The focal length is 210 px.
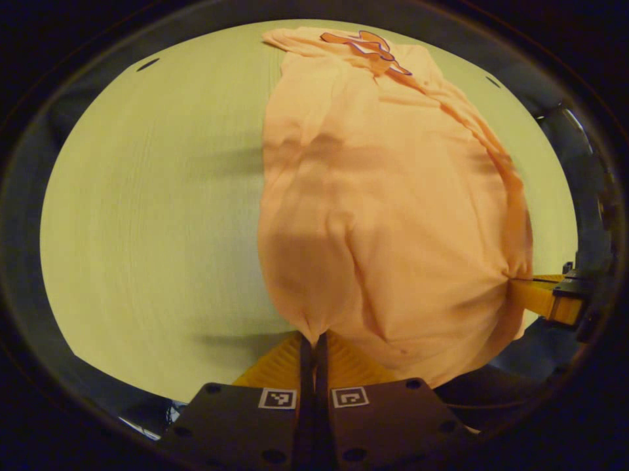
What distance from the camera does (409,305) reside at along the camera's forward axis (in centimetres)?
13.9

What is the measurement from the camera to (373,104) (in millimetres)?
159

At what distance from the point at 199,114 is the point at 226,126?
0.150 ft

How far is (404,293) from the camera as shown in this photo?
140mm

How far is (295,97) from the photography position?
0.498 feet

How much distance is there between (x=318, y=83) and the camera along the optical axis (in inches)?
6.18

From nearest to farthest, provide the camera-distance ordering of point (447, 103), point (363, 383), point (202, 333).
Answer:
1. point (363, 383)
2. point (202, 333)
3. point (447, 103)

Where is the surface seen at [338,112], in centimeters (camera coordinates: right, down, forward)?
(2.1, -12.2, 15.2)

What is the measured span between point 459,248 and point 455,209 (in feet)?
0.13

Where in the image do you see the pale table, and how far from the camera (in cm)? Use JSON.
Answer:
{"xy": [153, 216], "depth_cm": 14.1}

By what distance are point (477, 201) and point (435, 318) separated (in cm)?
13.4

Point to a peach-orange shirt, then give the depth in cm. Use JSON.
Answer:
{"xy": [376, 197], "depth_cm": 14.5}

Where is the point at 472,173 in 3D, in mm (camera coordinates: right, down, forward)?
(168, -76, 166)

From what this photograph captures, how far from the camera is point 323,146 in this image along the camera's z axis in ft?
0.48

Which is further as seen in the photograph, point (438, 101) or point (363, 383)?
point (438, 101)

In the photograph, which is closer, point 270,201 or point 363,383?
point 363,383

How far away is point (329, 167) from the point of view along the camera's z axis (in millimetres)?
145

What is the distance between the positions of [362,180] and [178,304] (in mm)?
182

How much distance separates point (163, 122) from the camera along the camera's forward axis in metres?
0.15
